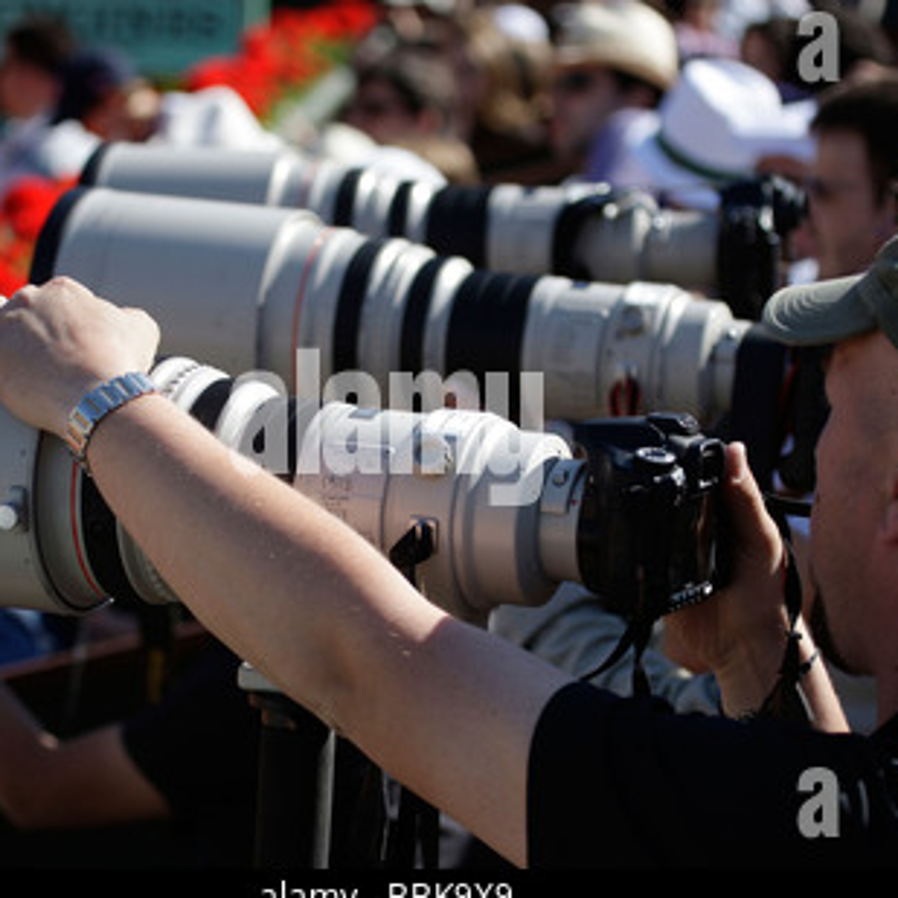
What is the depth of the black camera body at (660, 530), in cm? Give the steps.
Edge pixels: (648, 414), (647, 621)
Real size ≈ 18.7 cm
Apparent size = √((648 − 647)² + (621 − 414)²) = 207 px
Focal length ≈ 3620 px
Depth = focal length × real size ÷ apparent size = 3620 × 18.7 ÷ 207 = 327.0 cm
